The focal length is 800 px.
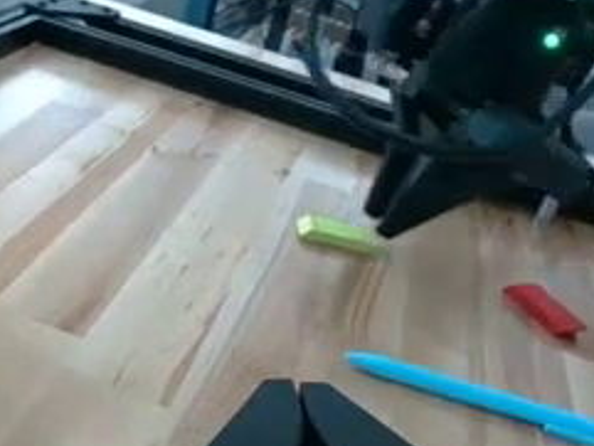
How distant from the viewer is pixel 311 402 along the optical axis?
9.6 centimetres

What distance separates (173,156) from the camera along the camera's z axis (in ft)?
1.684

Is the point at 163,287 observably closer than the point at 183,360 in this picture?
No

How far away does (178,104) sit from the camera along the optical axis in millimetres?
596

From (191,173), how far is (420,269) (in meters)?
0.152

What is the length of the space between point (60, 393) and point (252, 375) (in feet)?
0.272

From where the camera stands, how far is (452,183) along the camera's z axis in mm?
425

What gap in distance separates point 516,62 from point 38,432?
281 mm

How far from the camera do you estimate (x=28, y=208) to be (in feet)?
1.336

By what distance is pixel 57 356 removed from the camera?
312mm

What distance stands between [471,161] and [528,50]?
5.9 cm

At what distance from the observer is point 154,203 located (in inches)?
17.68

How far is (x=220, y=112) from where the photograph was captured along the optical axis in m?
0.605

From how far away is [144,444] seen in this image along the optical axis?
283mm

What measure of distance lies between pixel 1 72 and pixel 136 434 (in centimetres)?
35.7

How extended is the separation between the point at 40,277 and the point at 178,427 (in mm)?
108

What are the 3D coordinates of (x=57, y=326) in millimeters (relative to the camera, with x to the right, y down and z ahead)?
(-101, 44, 328)

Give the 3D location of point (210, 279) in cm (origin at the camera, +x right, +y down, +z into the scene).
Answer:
(-4.4, 2.9, 39.6)

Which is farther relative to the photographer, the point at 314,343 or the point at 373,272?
the point at 373,272

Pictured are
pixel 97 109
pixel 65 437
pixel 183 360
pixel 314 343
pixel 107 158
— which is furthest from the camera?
pixel 97 109

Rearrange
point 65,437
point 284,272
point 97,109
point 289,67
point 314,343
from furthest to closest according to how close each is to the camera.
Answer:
point 289,67
point 97,109
point 284,272
point 314,343
point 65,437

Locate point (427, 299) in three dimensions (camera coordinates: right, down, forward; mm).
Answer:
(70, 42, 441)
